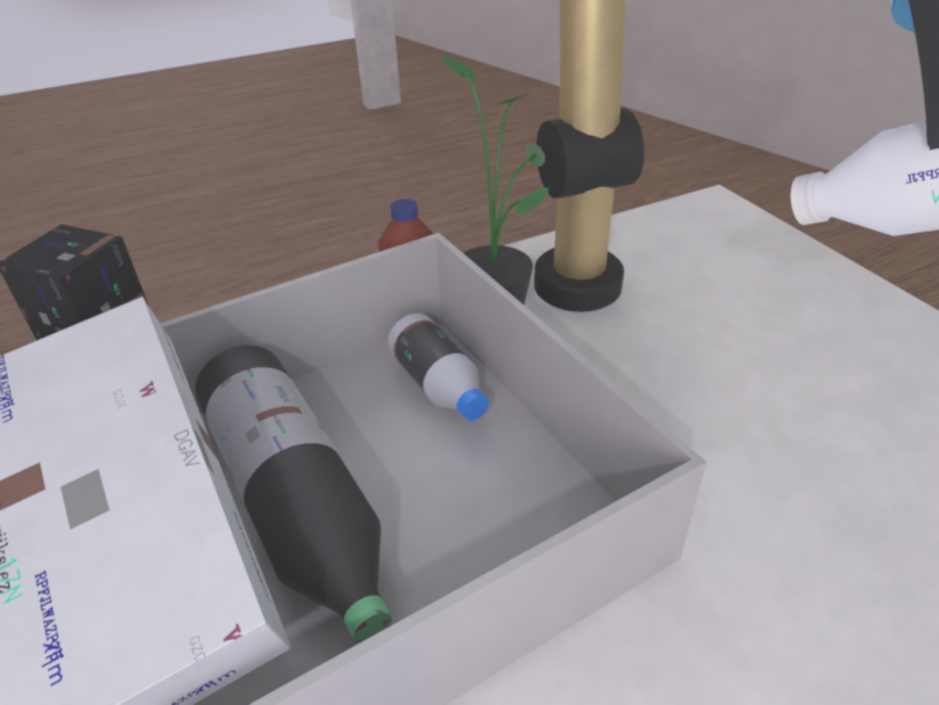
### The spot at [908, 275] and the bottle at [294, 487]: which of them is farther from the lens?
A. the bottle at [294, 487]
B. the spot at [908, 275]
B. the spot at [908, 275]

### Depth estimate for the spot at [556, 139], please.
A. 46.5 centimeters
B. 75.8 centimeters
B. 75.8 centimeters

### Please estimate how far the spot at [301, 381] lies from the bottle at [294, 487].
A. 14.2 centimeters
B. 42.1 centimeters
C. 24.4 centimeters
C. 24.4 centimeters

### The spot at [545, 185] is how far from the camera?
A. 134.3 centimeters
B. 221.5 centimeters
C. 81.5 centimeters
C. 81.5 centimeters

